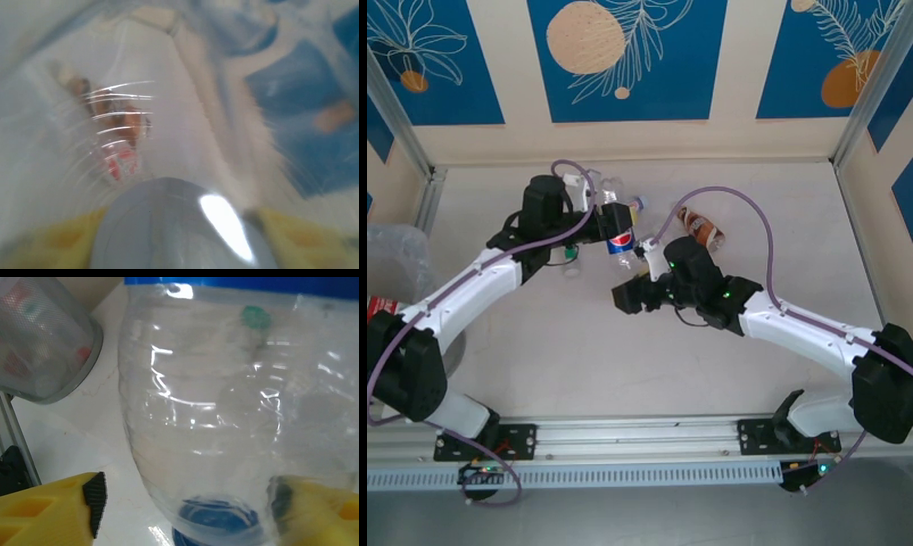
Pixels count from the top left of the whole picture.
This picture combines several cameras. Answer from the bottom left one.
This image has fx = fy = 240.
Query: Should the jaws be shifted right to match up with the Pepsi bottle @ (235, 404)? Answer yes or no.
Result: Yes.
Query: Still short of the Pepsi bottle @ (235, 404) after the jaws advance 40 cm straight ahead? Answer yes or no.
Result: No.
